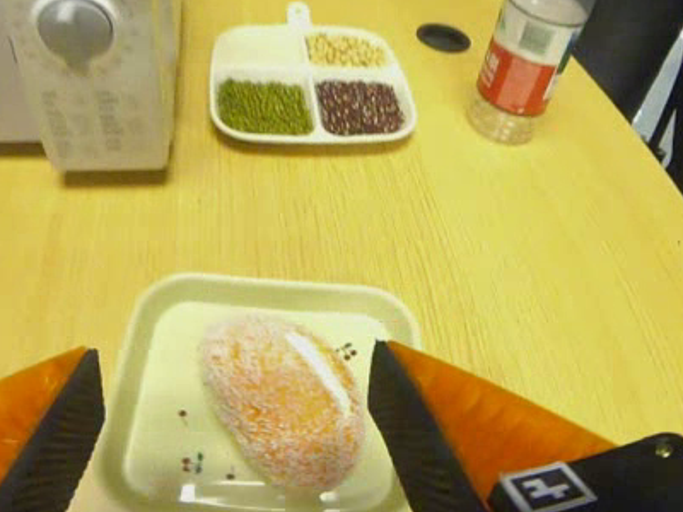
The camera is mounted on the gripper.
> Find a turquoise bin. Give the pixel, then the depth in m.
Not visible.
> How far from the camera would you say point (x=576, y=372) is? (Unit: m) Leave out the unit.
0.311
> Locate any food and estimate the distance from the camera (m).
(x=282, y=400), 0.268 m
> Check whether the distance from the camera to point (x=439, y=376) is below 0.3 m. True or false?
True.
> Which of these is closer to the viewer: point (x=656, y=354) or the small tray at (x=163, y=459)?
small tray at (x=163, y=459)
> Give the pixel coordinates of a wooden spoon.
No wooden spoon in view.
